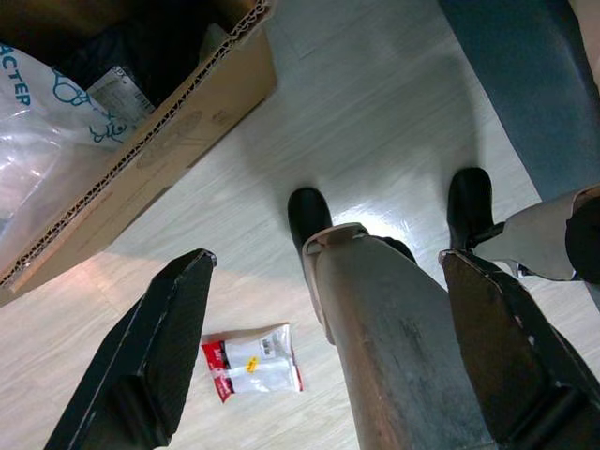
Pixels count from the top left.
> What depth would a depth sensor at the camera report for the spot at pixel x=296, y=103, in centimeters?
Around 59.8 cm.
> Can you see whether the spot at pixel x=246, y=301 or the spot at pixel x=517, y=241 is farther from the camera?
The spot at pixel x=246, y=301.
> Is the camera more than 30 cm away from the small packet at x=251, y=361?
Yep.
> Looking at this photo, what's the depth of the spot at pixel x=473, y=224, in centimeters?
Around 59.0 cm.
> What's the camera's distance to the spot at pixel x=458, y=94, in centimeters?
Around 60.7 cm.
> distance from camera to the spot at pixel x=345, y=115, in centimeters?
Around 60.6 cm.
> Tell me the distance between the small packet at x=251, y=361 and the spot at pixel x=345, y=115. (Unit: centimeters)
Around 45.4 cm.
> At what distance from the camera does the spot at pixel x=71, y=342 appear, in centimeters?
Around 65.5 cm.
